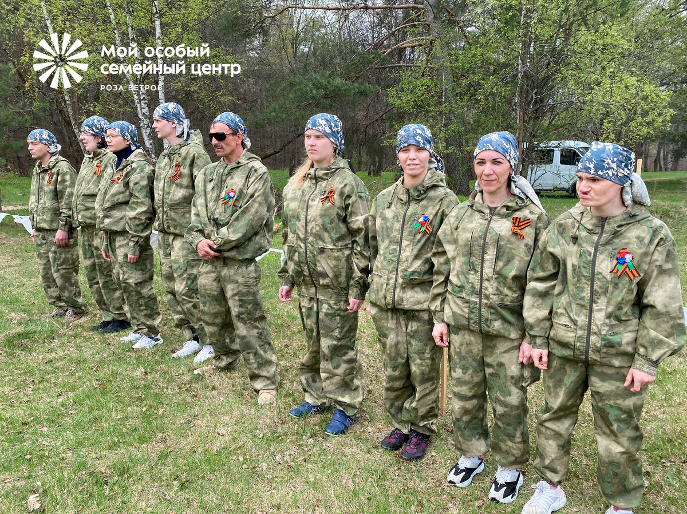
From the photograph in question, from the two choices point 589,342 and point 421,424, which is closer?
point 589,342

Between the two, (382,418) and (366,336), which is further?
(366,336)

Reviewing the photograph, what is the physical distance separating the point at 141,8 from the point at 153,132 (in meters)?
4.50

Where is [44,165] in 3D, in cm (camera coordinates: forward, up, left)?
(604, 122, 396)

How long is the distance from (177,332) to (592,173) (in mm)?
5051

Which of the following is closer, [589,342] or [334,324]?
[589,342]

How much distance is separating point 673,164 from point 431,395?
44.5 metres

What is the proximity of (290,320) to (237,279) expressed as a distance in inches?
87.3

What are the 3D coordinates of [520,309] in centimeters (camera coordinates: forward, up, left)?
(265, -31, -103)

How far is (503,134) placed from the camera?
8.83 ft

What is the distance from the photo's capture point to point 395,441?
3404 millimetres

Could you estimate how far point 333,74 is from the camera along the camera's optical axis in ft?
39.3

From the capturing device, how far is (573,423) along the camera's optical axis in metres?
2.58

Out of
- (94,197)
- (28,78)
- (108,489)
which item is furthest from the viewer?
(28,78)

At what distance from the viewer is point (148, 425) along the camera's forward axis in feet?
12.3

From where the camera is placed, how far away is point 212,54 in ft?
53.6

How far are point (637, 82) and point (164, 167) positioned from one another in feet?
35.4

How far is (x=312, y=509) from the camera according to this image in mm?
2869

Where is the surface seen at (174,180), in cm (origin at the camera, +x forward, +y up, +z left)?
(468, 79, 173)

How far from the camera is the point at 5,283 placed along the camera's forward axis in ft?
25.9

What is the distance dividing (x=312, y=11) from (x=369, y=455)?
1565 cm

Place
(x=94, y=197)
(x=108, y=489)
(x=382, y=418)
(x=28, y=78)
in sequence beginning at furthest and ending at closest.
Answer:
1. (x=28, y=78)
2. (x=94, y=197)
3. (x=382, y=418)
4. (x=108, y=489)

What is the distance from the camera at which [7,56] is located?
1655cm
